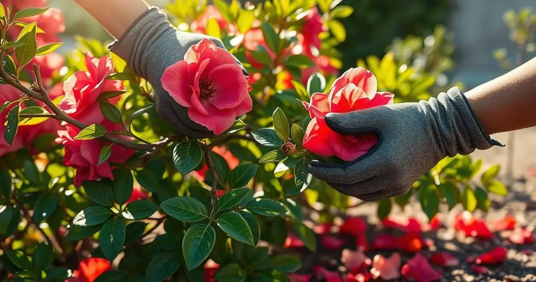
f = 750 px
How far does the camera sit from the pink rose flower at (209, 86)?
93.1 centimeters
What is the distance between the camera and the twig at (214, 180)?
101.5 centimeters
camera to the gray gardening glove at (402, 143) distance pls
91.5 centimeters
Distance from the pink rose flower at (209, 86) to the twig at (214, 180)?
14.8 centimeters
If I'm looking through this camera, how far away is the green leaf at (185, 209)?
89.2 centimeters
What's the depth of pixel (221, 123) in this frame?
92.0 centimeters
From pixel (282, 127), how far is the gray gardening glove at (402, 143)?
14.8 centimeters
